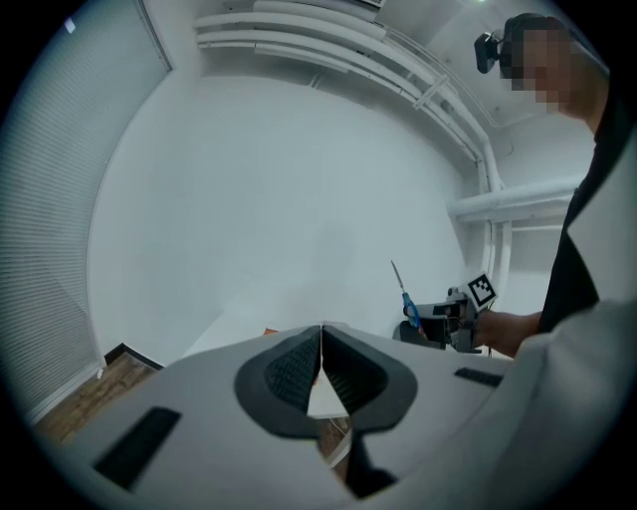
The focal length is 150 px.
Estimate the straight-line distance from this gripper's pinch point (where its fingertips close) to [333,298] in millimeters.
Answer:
875

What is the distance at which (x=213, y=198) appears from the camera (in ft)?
2.500

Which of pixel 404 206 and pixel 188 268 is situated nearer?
pixel 188 268

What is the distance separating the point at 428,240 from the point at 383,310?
0.718 meters

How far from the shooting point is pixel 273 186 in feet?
2.771

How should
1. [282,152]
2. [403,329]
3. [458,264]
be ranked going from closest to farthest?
[282,152], [403,329], [458,264]

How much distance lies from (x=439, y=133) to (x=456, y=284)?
1.772m

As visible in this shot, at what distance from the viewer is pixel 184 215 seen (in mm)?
720

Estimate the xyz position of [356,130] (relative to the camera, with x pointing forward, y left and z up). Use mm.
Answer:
(966, -290, 964)

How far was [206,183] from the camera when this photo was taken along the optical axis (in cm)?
74.5

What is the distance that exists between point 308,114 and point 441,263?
1699 millimetres

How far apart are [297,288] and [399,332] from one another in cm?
86.0

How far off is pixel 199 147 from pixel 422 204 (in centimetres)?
175.3

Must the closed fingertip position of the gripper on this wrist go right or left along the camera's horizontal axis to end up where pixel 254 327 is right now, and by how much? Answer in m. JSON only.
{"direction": "left", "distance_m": 0.378}

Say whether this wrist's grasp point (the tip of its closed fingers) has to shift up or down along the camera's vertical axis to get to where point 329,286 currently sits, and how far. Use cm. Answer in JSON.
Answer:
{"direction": "down", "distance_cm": 15.4}

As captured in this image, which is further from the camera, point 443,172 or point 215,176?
point 443,172

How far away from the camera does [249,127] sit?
2.582ft

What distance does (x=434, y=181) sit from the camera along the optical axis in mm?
1163

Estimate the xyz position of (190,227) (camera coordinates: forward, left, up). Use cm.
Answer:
(73.5, 77.7, 15.9)

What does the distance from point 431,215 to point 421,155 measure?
23.59 inches

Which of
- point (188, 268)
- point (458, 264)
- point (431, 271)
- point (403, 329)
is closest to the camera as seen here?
point (188, 268)

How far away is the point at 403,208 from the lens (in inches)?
41.95

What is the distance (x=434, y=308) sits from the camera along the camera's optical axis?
0.809 ft

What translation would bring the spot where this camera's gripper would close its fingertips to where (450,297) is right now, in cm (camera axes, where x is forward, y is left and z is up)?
(16.6, -29.4, -4.7)

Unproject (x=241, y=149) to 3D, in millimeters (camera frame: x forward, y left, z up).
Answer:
(785, 502, 667)

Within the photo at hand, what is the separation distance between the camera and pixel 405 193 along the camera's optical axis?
107.1 cm

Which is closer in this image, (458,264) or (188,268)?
(188,268)
